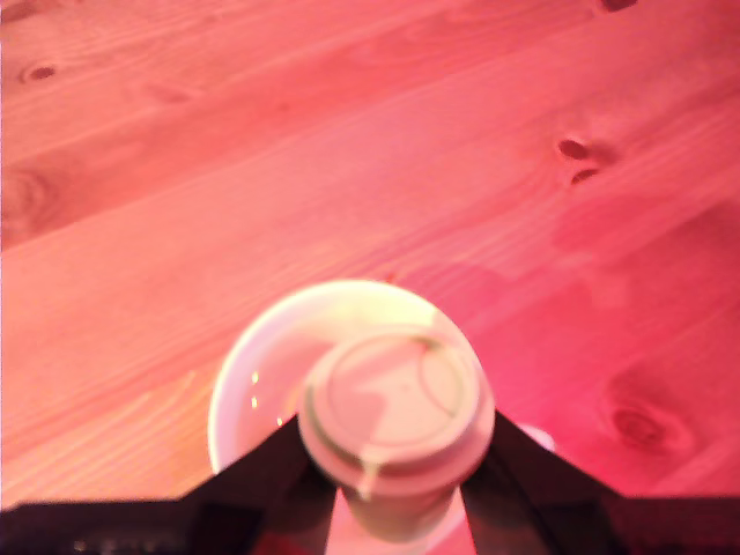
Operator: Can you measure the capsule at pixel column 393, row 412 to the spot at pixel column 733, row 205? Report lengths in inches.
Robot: 11.2
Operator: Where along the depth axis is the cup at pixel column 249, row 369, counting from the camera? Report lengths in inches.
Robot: 6.3
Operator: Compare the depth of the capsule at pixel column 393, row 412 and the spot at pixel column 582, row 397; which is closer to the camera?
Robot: capsule at pixel column 393, row 412
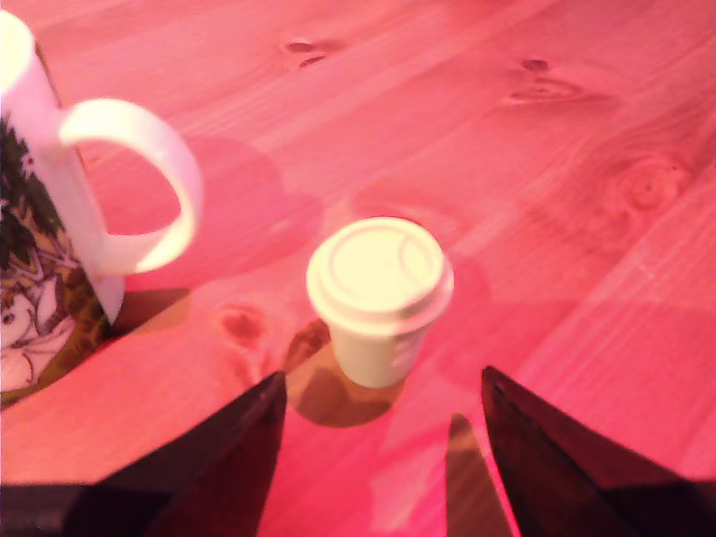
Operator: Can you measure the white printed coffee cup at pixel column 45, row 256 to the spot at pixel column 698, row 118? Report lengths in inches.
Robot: 10.8
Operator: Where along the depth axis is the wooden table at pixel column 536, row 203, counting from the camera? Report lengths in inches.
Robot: 8.0
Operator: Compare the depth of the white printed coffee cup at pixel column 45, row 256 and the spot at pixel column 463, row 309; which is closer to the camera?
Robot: white printed coffee cup at pixel column 45, row 256
